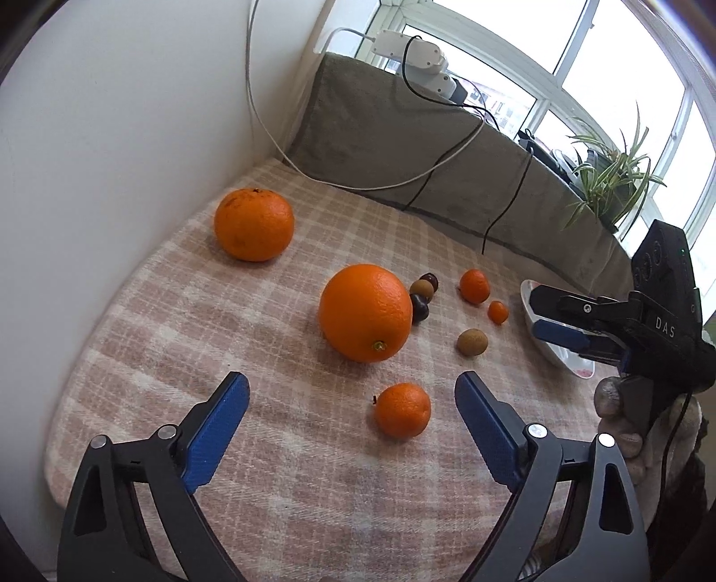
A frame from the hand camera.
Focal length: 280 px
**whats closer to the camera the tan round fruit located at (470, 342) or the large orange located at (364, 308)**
large orange

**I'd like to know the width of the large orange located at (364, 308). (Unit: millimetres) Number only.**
62

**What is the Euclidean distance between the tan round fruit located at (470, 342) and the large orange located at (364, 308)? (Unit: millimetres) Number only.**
133

